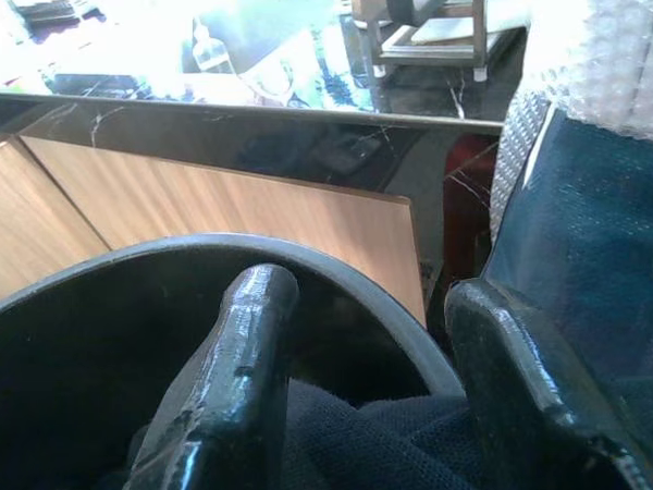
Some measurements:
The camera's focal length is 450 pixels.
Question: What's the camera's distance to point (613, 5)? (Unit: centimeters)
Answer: 16.9 centimeters

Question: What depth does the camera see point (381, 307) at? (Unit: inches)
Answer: 6.7 inches

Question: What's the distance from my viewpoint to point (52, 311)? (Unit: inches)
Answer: 8.9 inches

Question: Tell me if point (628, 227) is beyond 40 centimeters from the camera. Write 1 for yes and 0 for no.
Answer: 0

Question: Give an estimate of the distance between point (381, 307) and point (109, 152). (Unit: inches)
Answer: 32.4 inches

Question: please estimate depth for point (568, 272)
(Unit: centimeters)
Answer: 29.6 centimeters

